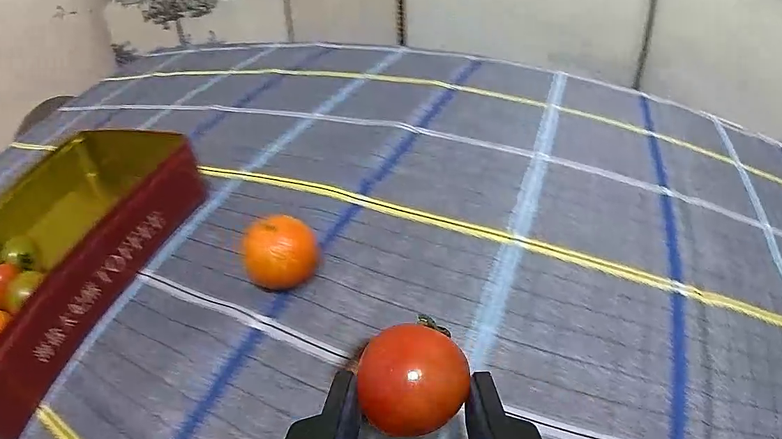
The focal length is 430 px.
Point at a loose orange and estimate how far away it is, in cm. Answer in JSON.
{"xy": [280, 251], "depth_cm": 20.9}
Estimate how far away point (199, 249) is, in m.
0.251
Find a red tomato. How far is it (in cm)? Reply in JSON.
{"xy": [414, 380], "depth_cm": 10.4}
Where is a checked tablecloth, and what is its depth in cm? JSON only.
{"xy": [623, 234], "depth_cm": 25.5}
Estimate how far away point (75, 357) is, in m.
0.191
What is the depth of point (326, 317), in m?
0.213
